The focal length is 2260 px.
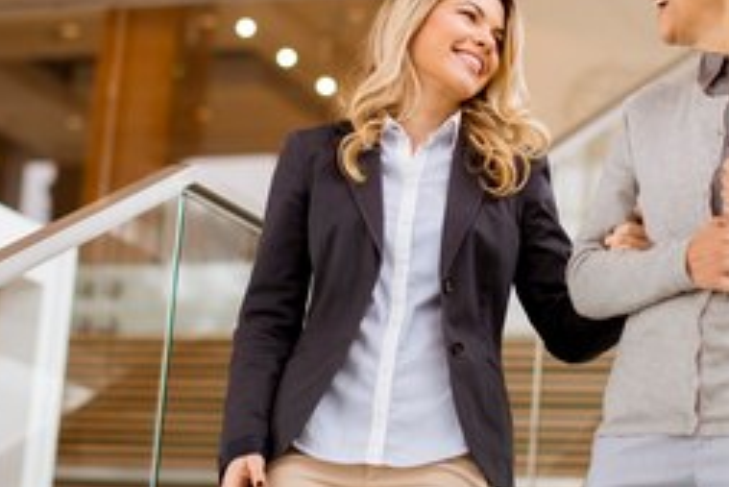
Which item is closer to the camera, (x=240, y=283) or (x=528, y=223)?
(x=528, y=223)

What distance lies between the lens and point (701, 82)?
128 inches

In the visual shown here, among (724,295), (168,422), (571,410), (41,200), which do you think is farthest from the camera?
(41,200)

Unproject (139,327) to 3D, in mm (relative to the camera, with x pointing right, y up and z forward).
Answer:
(-501, -185, 5093)

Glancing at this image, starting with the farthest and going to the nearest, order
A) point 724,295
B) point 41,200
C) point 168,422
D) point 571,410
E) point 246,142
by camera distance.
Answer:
point 41,200 > point 246,142 > point 571,410 > point 168,422 > point 724,295

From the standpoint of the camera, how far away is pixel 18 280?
4.14 metres

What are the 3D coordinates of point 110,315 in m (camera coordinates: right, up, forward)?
(-0.62, -0.18, 5.61)

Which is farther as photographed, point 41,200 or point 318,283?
point 41,200

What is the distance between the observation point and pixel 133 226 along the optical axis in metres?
4.72

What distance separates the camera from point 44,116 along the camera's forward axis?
1165cm

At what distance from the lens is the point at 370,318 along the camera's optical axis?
333 centimetres

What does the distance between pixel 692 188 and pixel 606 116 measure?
4.13m

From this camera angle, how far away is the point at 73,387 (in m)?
5.28

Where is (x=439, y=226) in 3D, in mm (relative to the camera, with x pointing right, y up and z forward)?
(113, 26, 3401)

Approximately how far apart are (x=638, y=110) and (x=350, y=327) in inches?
20.8

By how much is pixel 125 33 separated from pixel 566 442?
3963 millimetres

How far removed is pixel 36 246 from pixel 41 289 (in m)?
0.81

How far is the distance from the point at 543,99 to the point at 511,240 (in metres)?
4.91

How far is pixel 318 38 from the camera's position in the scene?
375 inches

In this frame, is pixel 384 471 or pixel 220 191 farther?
pixel 220 191

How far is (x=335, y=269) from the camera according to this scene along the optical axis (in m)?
3.35

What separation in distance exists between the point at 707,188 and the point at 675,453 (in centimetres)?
39

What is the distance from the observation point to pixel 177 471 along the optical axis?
432 cm
